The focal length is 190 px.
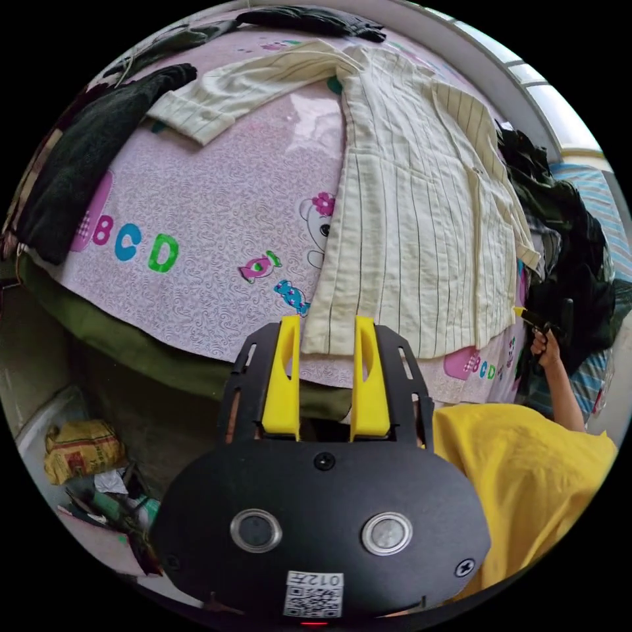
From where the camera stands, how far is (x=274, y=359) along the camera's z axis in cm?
8.6

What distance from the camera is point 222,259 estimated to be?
0.426 feet

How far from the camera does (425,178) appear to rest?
16.6 centimetres

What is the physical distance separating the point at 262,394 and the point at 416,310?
174mm

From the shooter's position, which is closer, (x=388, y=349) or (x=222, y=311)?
(x=388, y=349)

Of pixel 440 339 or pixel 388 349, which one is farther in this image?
pixel 440 339

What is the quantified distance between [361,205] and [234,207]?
11.1 cm

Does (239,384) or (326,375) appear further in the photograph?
(326,375)

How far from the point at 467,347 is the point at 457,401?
0.098m

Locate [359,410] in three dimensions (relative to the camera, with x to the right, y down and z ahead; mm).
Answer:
(16, 35, 66)

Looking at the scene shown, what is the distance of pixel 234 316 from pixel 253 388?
0.086 metres

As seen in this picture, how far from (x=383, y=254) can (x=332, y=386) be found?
136 millimetres

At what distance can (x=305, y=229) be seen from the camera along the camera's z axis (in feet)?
0.490

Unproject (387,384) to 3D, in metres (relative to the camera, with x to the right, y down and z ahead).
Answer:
(0.030, 0.028, 0.075)

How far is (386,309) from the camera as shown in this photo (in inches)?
6.84

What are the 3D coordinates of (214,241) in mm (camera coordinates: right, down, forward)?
(-83, -64, 126)

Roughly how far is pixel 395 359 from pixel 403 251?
0.133 meters

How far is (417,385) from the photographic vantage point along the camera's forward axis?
0.245 ft

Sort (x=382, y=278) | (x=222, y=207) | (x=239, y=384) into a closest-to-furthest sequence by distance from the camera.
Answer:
(x=239, y=384) < (x=222, y=207) < (x=382, y=278)

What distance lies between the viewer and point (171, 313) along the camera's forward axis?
0.397 feet

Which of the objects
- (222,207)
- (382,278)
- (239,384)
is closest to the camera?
(239,384)

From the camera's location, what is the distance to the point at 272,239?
0.142 meters

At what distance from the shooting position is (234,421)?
63 millimetres
